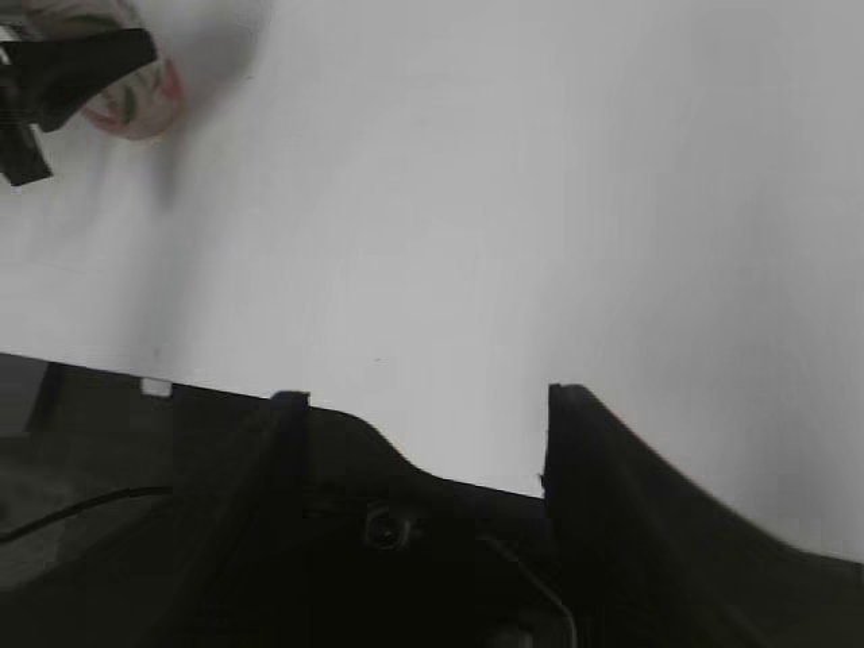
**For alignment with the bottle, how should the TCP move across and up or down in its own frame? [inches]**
6.6 to the left; 0.5 up

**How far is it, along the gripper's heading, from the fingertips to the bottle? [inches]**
12.7

